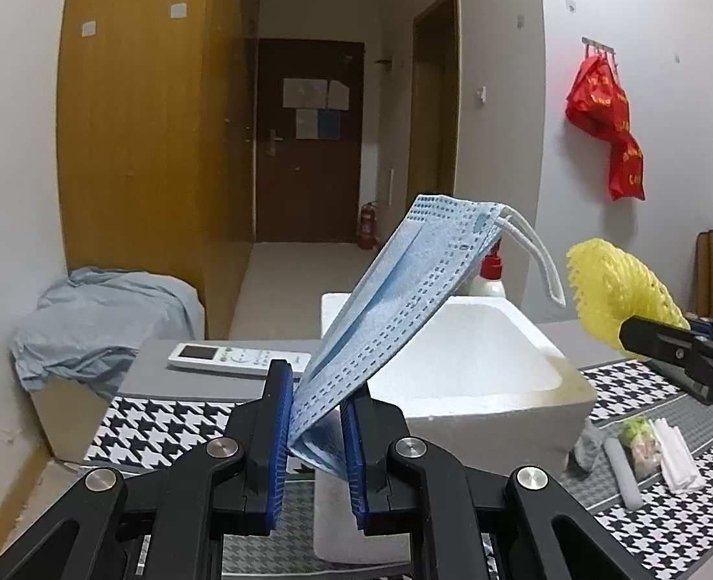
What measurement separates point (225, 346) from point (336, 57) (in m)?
3.688

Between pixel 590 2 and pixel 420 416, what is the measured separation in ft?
6.105

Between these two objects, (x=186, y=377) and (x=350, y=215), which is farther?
(x=350, y=215)

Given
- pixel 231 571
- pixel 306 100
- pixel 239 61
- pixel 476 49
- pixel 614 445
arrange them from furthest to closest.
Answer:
pixel 306 100 > pixel 239 61 > pixel 476 49 > pixel 614 445 > pixel 231 571

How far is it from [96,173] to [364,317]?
1487 millimetres

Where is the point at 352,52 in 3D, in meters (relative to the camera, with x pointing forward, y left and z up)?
(3.399, -0.015, 2.300)

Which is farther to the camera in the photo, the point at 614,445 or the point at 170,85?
the point at 170,85

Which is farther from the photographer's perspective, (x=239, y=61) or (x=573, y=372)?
(x=239, y=61)

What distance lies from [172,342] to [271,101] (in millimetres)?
3489

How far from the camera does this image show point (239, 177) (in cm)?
252.4

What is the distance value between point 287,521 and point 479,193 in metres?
1.862

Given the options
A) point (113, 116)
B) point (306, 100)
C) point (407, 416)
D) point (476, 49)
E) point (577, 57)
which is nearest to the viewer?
point (407, 416)

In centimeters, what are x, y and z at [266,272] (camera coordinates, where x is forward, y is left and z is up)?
(314.4, 71.7, 14.0)

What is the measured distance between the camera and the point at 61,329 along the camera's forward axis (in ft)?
3.153

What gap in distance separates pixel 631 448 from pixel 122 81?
5.326 feet

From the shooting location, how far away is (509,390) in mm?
309

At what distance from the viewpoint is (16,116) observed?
819 mm

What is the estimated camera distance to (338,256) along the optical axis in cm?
364.7

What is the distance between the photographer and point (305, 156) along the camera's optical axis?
371.0 centimetres

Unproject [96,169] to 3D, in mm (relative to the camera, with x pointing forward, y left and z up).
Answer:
(1179, 936, 431)

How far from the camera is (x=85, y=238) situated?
1261 millimetres

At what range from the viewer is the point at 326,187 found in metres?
3.857

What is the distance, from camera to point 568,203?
1442mm
